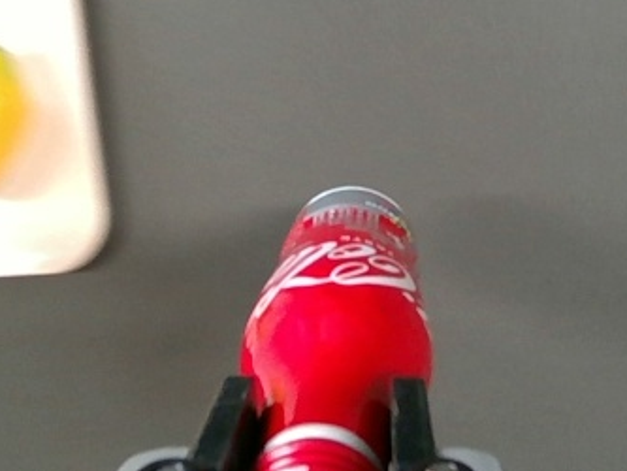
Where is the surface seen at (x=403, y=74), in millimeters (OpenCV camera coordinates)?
(49, -87, 385)

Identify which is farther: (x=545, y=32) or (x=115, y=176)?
(x=115, y=176)

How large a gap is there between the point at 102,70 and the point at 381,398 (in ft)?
1.016

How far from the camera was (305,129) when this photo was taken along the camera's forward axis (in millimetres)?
397

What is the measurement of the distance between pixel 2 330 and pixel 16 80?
0.153 metres

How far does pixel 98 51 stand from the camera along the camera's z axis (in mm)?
398

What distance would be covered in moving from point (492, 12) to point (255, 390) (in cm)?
28.9

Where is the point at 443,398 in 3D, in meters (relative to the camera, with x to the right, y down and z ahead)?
(0.075, 0.093, 0.423)

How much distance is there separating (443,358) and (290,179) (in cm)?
13.4

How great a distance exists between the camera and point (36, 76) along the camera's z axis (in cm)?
40.3

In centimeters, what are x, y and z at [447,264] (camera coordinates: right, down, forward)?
(7.5, 1.6, 40.6)

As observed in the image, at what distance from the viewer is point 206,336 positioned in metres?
0.429

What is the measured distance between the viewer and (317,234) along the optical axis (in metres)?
0.202

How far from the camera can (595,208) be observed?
0.390m

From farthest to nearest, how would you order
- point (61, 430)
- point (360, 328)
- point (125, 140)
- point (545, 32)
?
point (61, 430) > point (125, 140) > point (545, 32) > point (360, 328)

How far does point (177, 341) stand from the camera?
43.1 centimetres

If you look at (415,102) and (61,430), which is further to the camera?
(61,430)

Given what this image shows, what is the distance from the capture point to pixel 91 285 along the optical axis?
16.89 inches

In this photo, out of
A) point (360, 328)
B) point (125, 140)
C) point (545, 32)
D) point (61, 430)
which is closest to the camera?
point (360, 328)

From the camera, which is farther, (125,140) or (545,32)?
(125,140)

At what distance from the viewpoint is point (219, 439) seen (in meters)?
0.130

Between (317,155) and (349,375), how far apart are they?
26.2 cm

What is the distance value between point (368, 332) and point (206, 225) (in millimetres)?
266
